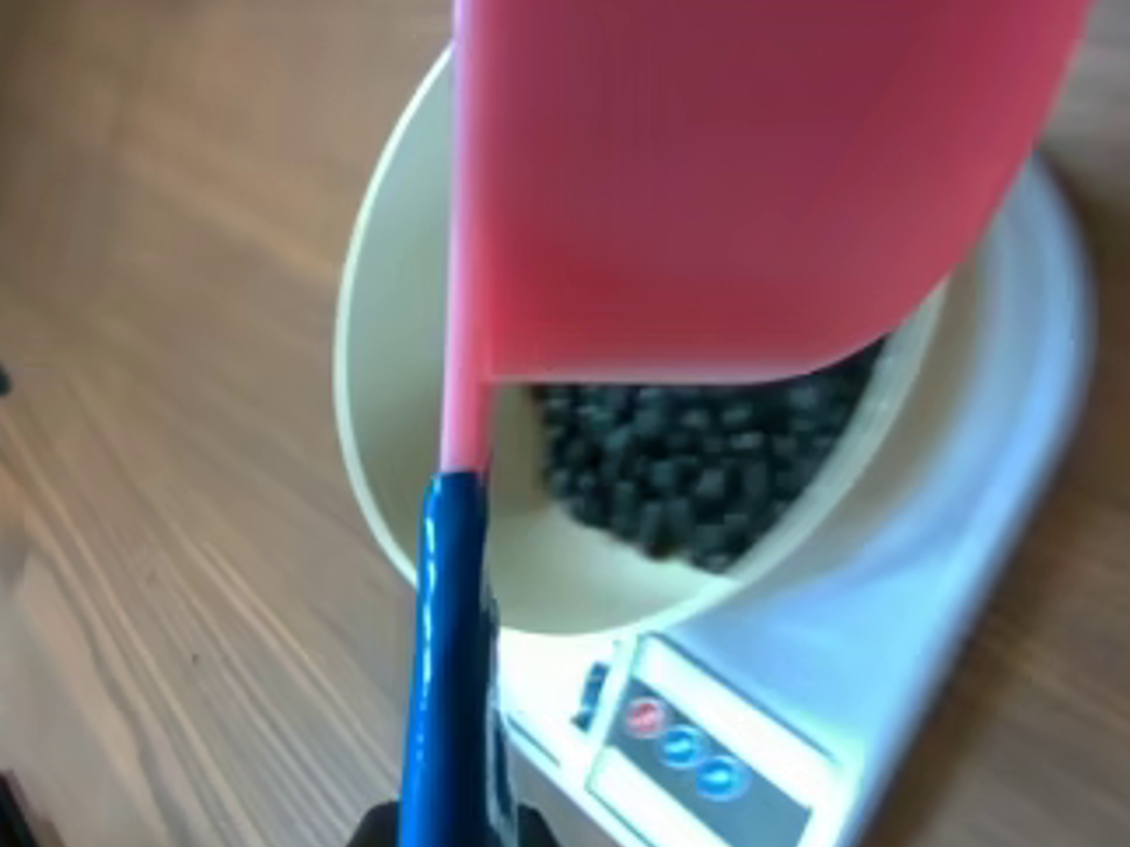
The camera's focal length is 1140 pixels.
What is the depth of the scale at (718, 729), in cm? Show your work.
Actual span: about 16.7 cm
Opposite edges: (609, 829), (1076, 412)
Apparent span = sqrt((1076 - 609)^2 + (829 - 412)^2) = 626 px
Depth = focal length * actual span / apparent span = 1140 * 16.7 / 626 = 30.4 cm
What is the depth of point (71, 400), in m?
0.684
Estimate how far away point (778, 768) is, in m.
0.286
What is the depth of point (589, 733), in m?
0.337
